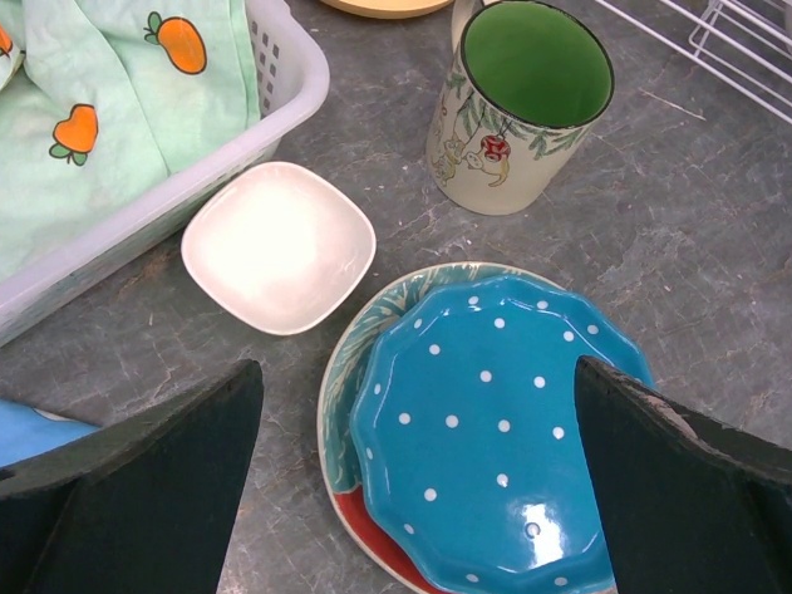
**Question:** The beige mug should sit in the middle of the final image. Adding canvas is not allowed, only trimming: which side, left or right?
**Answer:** Left.

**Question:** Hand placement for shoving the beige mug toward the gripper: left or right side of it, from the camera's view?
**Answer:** Right.

